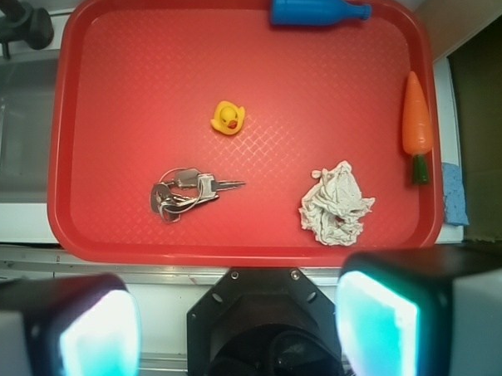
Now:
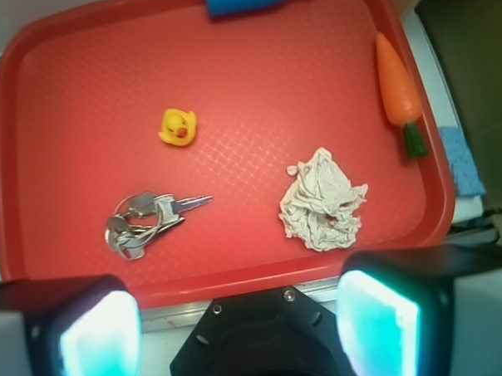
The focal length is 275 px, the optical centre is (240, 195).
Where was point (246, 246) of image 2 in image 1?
[265, 229]
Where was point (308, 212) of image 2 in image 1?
[323, 211]
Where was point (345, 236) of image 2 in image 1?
[348, 236]
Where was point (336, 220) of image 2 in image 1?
[343, 222]
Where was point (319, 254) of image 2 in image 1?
[324, 247]
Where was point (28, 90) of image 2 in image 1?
[94, 54]
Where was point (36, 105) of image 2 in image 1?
[100, 70]
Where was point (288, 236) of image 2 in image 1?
[303, 227]
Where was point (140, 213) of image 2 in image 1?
[180, 184]
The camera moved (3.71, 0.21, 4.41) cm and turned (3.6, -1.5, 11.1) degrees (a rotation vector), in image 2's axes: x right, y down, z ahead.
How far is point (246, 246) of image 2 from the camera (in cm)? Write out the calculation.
In image 1: (265, 229)
Lens distortion: small
Corrected for the turn = (265, 229) rotated by (-3.6, 1.5, -11.1) degrees = (280, 240)
Shift in x = 280 − 246 = 34 px
Pixels from centre = 280 − 240 = 40 px
Depth = (focal length × move right − pixels from centre × move ahead) / shift = (275 × 3.71 − 40 × 4.41) / 34 = (1020.25 − 176.4) / 34 = 843.85 / 34 = 24.8 cm
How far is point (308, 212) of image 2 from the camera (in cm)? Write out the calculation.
In image 1: (323, 211)
Lens distortion: small
Corrected for the turn = (323, 211) rotated by (-3.6, 1.5, -11.1) degrees = (334, 211)
Shift in x = 334 − 308 = 26 px
Pixels from centre = 334 − 240 = 94 px
Depth = (focal length × move right − pixels from centre × move ahead) / shift = (275 × 3.71 − 94 × 4.41) / 26 = (1020.25 − 414.54) / 26 = 605.71 / 26 = 23.3 cm
